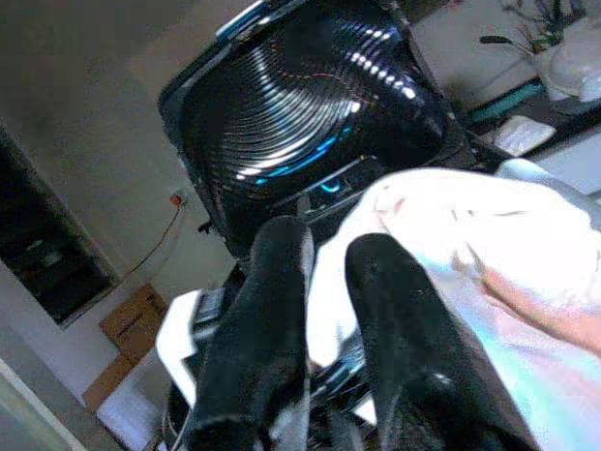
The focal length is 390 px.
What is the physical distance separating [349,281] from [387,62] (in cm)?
59.7

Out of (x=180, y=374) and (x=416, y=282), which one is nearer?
(x=416, y=282)

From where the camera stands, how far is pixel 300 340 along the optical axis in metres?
0.065

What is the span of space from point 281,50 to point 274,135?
5.81 inches

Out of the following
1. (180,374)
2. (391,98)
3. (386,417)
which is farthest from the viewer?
(391,98)

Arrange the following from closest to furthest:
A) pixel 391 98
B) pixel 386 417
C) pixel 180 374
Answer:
pixel 386 417 < pixel 180 374 < pixel 391 98

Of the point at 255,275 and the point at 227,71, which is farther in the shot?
the point at 227,71

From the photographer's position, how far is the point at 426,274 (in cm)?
7.9

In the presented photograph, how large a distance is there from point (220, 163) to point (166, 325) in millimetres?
623

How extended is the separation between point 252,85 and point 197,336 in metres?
0.597

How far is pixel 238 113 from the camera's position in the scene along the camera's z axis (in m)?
0.726

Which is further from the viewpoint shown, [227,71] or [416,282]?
[227,71]

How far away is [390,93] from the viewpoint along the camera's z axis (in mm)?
624

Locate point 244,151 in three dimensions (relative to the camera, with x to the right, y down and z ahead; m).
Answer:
(-0.109, -0.144, 0.758)

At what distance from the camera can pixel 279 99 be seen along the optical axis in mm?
695

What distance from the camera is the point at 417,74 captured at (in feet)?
1.975

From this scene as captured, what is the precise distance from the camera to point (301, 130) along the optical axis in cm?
70.8

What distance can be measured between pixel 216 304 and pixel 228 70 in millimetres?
589

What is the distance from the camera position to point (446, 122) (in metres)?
0.610

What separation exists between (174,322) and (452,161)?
1.788ft

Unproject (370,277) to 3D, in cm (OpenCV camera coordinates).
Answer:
(1.4, 1.1, 8.0)

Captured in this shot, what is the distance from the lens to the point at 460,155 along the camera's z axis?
613 millimetres

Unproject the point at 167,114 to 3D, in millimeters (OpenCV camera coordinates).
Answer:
(-258, -215, 757)
